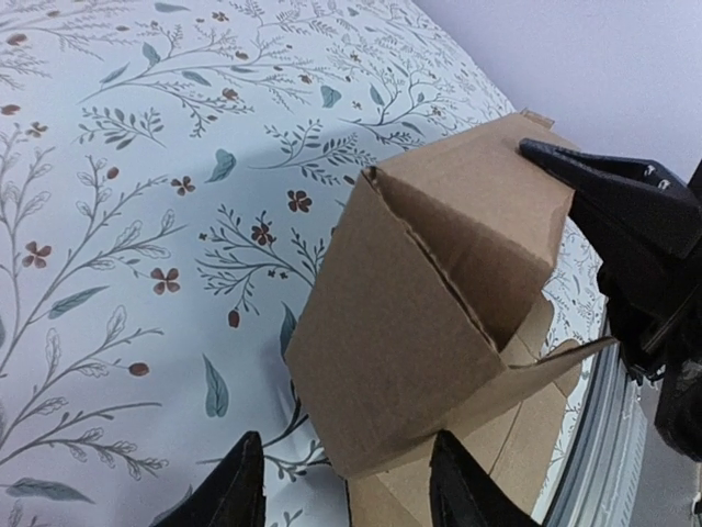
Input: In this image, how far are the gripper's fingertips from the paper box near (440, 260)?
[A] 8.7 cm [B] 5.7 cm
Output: B
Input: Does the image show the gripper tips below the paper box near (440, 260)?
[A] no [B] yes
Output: B
